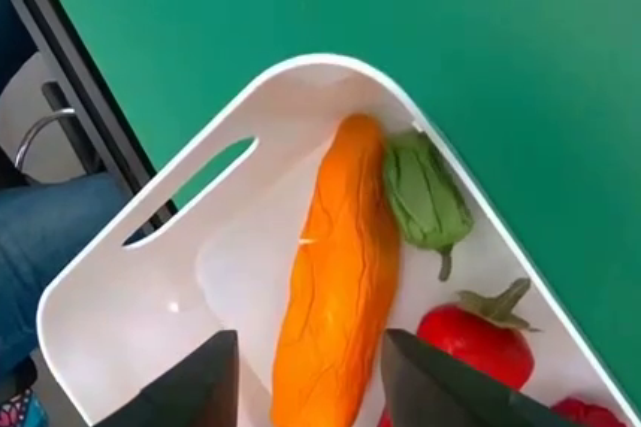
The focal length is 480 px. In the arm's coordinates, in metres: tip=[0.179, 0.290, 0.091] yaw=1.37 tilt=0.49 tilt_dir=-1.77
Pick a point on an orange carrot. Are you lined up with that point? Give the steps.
Orange carrot: at (336, 284)
Where the gripper would land: (402, 253)
Error right in the image ~ -0.017 m
Error up in the image ~ -0.008 m
Image right, in the arm's axes = (cos(yaw), sin(yaw)) = (cos(1.37), sin(1.37)) = (0.199, 0.980)
Image up, in the arm's axes = (-sin(yaw), cos(yaw)) = (-0.980, 0.199)
Move = error right * image right + error up * image up = -0.017 * (0.199, 0.980) + (-0.008) * (-0.980, 0.199) = (0.004, -0.018) m
Goal = tip + move = (0.179, 0.290) + (0.004, -0.018) = (0.183, 0.272) m
Distance to move = sqrt(0.004**2 + (-0.018)**2) = 0.018 m
Lined up (within 0.02 m)? 0.018 < 0.02, so yes
